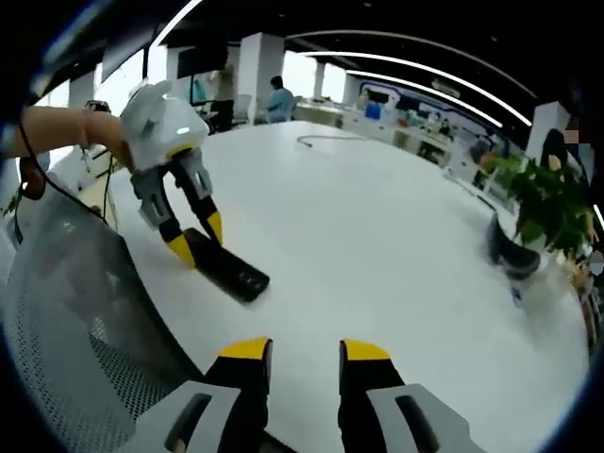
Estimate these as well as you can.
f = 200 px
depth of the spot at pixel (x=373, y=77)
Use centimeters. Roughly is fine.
Approx. 371 cm

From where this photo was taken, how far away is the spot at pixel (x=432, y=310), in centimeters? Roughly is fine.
Approx. 21 cm

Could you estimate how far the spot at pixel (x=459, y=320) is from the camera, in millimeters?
Approx. 193 mm

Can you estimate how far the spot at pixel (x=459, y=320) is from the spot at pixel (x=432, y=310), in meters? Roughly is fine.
Approx. 0.05 m

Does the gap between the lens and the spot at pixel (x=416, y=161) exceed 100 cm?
No

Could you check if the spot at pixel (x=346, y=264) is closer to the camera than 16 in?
Yes

